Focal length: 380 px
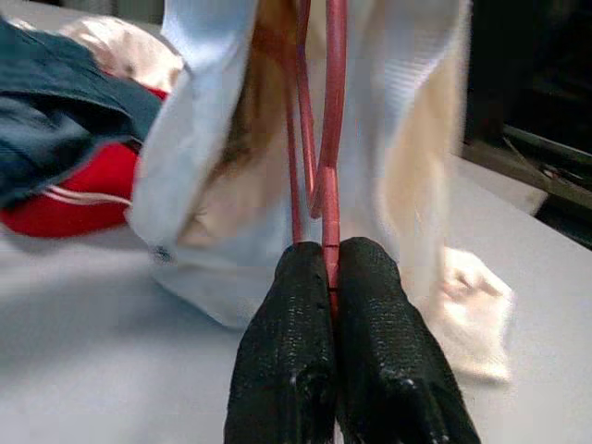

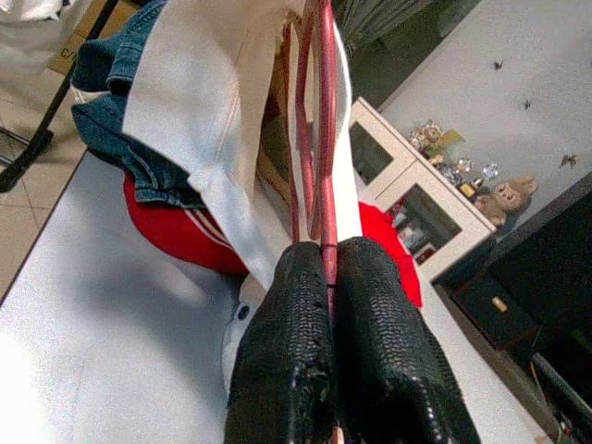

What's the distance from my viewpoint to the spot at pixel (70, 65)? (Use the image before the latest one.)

327 millimeters

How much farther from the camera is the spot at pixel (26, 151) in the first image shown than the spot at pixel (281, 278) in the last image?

184 millimeters

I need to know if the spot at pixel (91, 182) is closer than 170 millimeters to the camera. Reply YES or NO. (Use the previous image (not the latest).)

NO

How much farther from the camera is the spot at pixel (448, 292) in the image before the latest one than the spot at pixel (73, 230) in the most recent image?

89 millimeters

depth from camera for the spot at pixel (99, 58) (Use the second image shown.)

394 millimeters

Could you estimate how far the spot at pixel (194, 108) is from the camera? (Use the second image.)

215 millimeters

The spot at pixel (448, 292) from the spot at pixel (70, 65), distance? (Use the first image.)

390 millimeters

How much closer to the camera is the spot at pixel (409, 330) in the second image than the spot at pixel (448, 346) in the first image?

226 millimeters

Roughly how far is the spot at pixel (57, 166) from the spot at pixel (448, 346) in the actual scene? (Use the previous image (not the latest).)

330 millimeters

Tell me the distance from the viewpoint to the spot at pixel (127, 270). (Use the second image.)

250 millimeters

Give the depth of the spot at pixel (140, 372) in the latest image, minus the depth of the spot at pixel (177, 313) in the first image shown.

-52 millimeters

